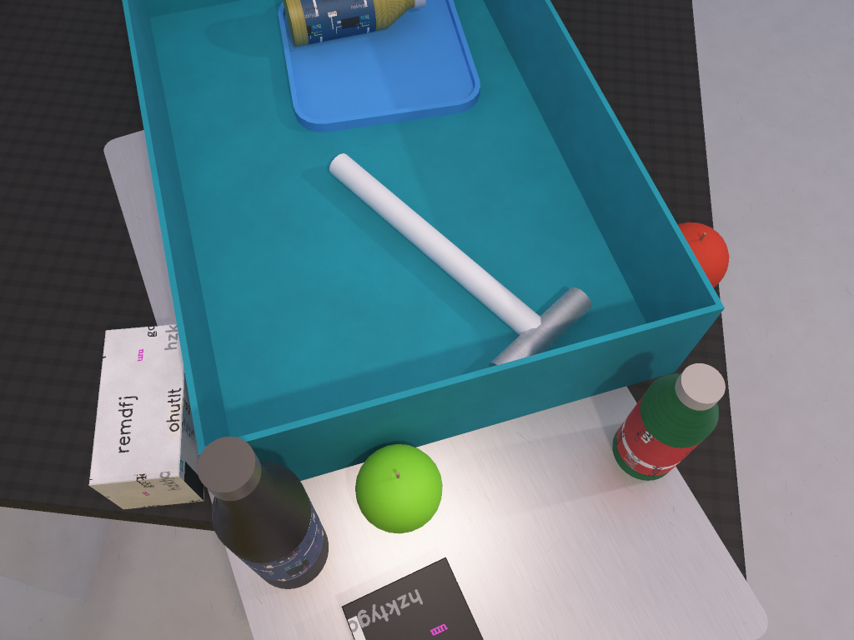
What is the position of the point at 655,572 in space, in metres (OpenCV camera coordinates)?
(0.182, 0.201, 0.581)

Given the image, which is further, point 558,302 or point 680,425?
point 558,302

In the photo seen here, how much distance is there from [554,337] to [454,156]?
24.0 centimetres

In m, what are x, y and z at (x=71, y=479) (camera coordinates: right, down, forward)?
(-0.296, 0.133, 0.608)

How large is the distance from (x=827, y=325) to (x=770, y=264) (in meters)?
0.18

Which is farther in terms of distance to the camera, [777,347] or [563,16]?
[777,347]

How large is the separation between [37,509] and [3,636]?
82.5 cm

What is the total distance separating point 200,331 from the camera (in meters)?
0.62

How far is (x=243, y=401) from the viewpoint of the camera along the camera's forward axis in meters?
0.64

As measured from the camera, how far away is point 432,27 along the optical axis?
86.1cm

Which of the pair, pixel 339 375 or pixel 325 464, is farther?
pixel 339 375

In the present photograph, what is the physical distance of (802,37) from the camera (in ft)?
6.45

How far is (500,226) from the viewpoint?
2.404ft

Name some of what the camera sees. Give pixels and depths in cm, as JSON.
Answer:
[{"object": "tray", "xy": [384, 72], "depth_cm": 82.6}]

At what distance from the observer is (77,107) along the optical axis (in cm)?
80.2

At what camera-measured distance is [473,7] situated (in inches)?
34.80

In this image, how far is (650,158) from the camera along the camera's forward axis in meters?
0.78

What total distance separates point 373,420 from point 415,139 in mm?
364
